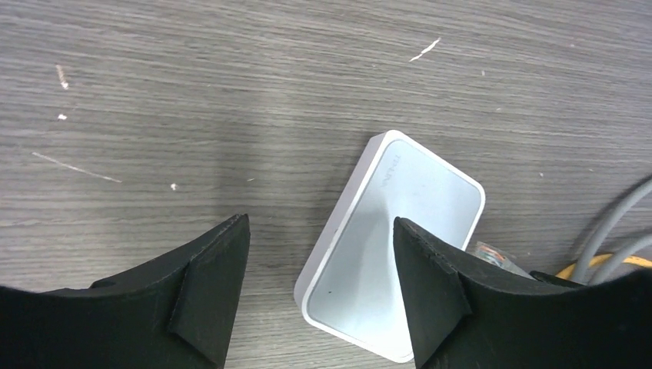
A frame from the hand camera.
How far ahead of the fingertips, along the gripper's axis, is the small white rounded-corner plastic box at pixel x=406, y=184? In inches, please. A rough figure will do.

1 inch

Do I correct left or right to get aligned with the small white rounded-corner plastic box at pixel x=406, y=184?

right

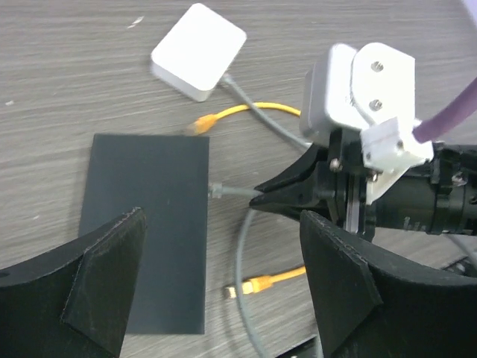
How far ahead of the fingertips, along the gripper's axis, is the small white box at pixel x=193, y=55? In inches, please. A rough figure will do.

9 inches

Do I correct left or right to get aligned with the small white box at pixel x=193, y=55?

left

